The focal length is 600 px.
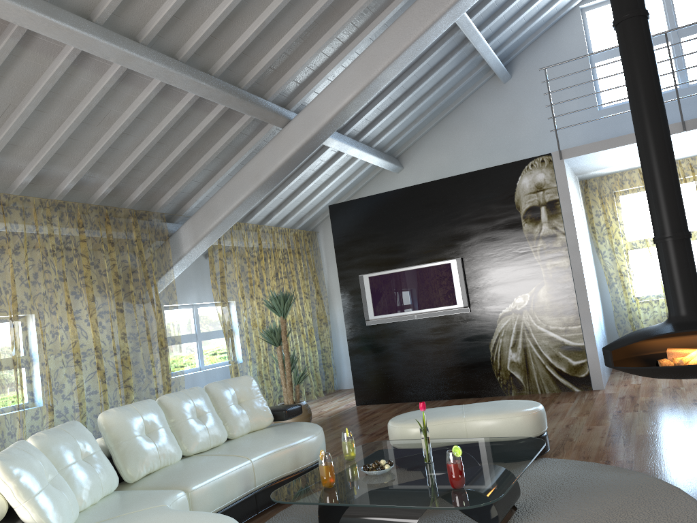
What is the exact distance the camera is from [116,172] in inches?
232

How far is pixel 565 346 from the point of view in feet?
21.5

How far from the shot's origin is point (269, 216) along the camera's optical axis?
8.67 m

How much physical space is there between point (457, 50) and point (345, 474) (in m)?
5.81

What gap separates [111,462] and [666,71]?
7812 mm

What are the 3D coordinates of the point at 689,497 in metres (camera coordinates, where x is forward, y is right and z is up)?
(3.00, 1.69, -1.17)

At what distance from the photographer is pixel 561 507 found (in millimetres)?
3105

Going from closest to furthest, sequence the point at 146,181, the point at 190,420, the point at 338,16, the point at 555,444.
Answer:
the point at 190,420
the point at 555,444
the point at 338,16
the point at 146,181

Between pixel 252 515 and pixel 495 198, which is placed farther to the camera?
pixel 495 198

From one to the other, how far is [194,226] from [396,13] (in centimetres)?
317

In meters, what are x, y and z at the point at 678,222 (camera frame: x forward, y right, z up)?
(4.20, 2.30, 0.27)

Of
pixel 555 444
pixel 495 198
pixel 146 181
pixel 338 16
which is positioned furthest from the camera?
pixel 495 198

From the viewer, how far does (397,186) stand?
9.27 metres

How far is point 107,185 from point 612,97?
642 cm

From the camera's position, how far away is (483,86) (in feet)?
28.6

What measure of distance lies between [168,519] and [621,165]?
6.77 m

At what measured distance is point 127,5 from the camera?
4.34 m

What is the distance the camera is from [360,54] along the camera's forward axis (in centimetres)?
596

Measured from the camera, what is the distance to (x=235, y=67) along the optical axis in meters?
5.56

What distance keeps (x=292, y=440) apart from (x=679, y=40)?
7.10 metres

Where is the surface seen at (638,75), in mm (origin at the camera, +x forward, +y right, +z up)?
(4323, 2074, 1333)

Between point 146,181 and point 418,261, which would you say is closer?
point 146,181

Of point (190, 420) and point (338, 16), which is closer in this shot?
point (190, 420)
